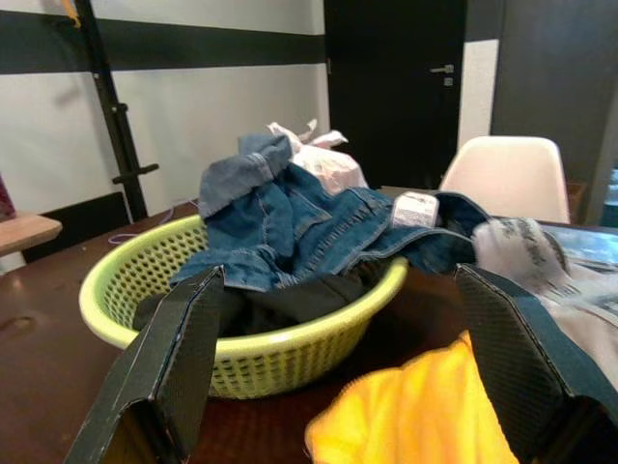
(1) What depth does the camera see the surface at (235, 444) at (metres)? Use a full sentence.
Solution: The depth of the surface at (235, 444) is 0.262 m.
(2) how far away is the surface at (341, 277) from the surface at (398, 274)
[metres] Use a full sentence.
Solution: The 3D distance between the surface at (398, 274) and the surface at (341, 277) comes to 0.046 m.
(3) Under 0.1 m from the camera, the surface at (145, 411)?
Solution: yes
